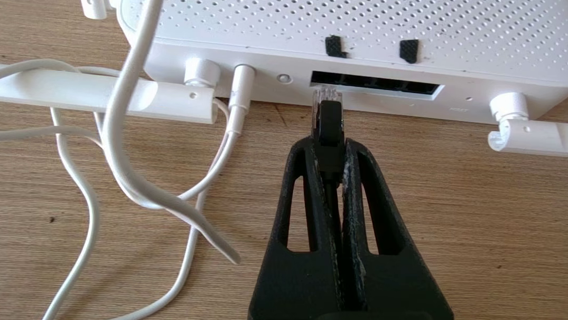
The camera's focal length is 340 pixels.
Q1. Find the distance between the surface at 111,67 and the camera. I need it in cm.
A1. 17.2 centimetres

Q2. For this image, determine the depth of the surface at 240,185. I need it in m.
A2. 0.151 metres

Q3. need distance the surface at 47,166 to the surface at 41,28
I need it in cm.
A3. 7.8 centimetres

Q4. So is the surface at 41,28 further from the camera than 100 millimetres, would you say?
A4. yes

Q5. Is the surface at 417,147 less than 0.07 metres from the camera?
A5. no

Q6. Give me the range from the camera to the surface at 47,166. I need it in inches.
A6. 5.9 inches

